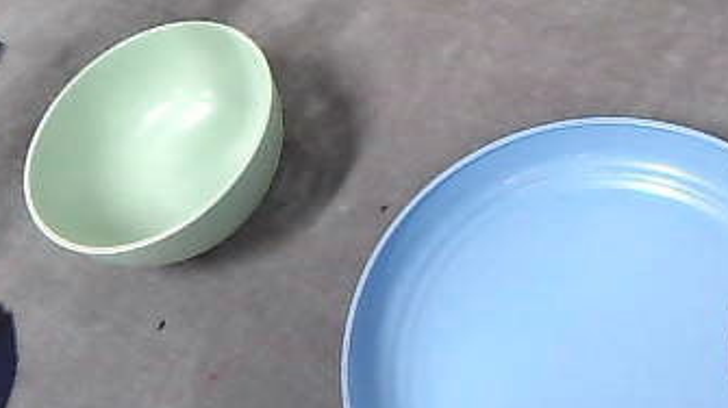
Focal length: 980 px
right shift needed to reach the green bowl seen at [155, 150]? Nope
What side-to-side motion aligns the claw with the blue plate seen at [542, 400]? Measured sideways from the fingers, the position of the blue plate is 0.066 m to the right.
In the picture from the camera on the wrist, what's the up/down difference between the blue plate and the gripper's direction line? Measured in the wrist cam image, the blue plate's vertical distance from the end effector's aim line is 0.181 m down.
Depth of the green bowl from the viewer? The picture puts the green bowl at a depth of 0.538 m.
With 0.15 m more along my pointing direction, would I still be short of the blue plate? Yep
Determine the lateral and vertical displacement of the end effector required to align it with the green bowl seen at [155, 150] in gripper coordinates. To center the green bowl seen at [155, 150] on the tool axis, the gripper moves 0.120 m to the left and 0.149 m down.
